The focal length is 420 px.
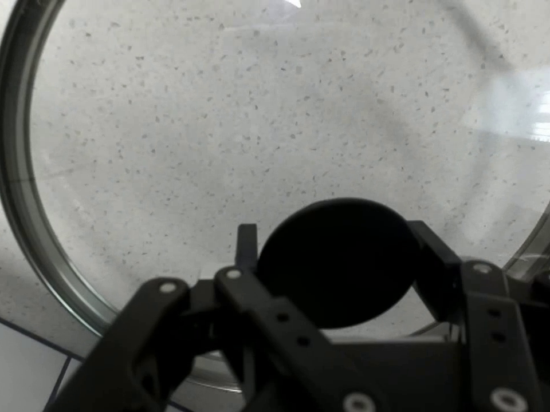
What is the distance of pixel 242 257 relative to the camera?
13.9 centimetres

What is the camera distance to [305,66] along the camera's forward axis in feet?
0.785

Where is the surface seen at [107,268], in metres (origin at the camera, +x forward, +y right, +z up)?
(0.306, -0.125, -0.047)

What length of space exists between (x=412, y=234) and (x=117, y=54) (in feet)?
0.606

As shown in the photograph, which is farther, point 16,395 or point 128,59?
point 16,395

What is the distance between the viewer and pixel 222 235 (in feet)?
0.973

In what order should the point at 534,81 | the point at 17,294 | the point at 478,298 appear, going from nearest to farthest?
the point at 478,298
the point at 534,81
the point at 17,294

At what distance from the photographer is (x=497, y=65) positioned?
0.807 ft

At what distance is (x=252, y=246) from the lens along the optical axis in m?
0.146

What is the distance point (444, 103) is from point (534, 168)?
0.082 m

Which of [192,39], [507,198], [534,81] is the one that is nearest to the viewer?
[192,39]

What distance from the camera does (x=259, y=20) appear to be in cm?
22.5

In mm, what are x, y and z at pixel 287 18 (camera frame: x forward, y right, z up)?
(225, 6, 102)

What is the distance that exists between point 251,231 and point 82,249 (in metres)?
0.192

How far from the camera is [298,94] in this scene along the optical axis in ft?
0.810

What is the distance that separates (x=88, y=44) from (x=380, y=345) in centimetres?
21.8

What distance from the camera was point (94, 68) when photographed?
23.2cm

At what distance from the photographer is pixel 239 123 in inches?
10.02

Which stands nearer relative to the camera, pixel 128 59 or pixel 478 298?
pixel 478 298

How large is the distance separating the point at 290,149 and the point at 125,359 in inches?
7.68

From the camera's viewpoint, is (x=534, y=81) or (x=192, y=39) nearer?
(x=192, y=39)

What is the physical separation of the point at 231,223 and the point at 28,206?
132mm

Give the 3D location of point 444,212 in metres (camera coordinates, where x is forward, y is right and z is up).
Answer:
(0.297, 0.117, -0.004)
